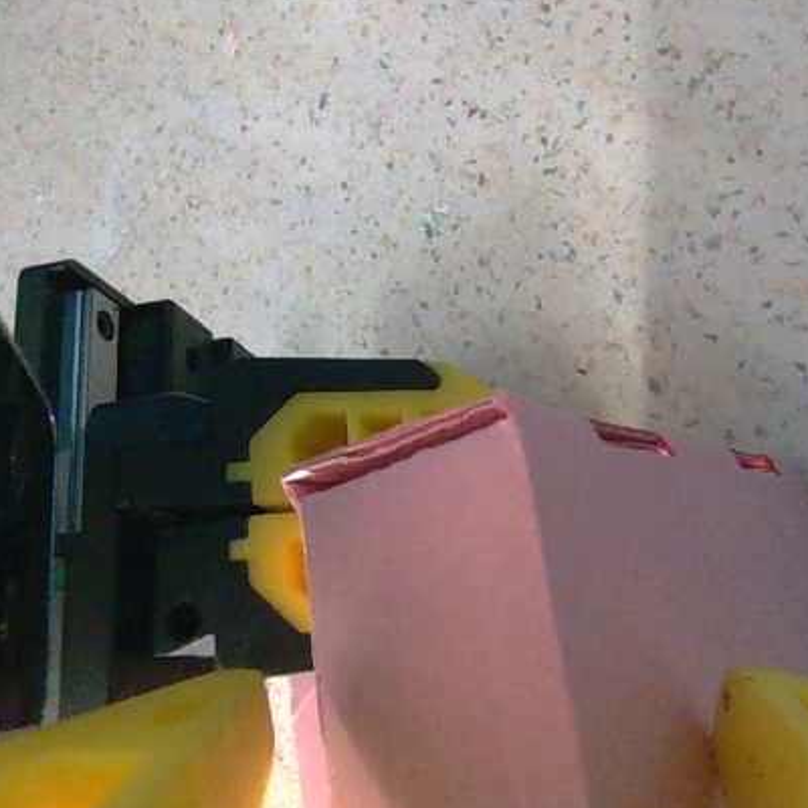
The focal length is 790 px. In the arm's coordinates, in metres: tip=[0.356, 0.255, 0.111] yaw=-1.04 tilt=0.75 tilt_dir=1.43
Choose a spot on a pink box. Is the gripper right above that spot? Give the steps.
Pink box: pixel (542, 580)
Spot straight below the gripper: (491, 709)
Gap right in the image ≈ 0.010 m
Gap up in the image ≈ 0.017 m
Image right, in the arm's axes = (cos(yaw), sin(yaw)) = (cos(-1.04), sin(-1.04)) = (0.506, -0.862)
Image up, in the arm's axes = (-sin(yaw), cos(yaw)) = (0.862, 0.506)
Move = gap right * image right + gap up * image up = 0.010 * (0.506, -0.862) + 0.017 * (0.862, 0.506) = (0.020, 0.000) m
Target = tip + move = (0.356, 0.255) + (0.020, 0.000) = (0.376, 0.255) m
Distance to move = sqrt(0.020^2 + 0.000^2) = 0.02000 m
Lined up (within 0.02 m)? 0.02000 >= 0.02, so no
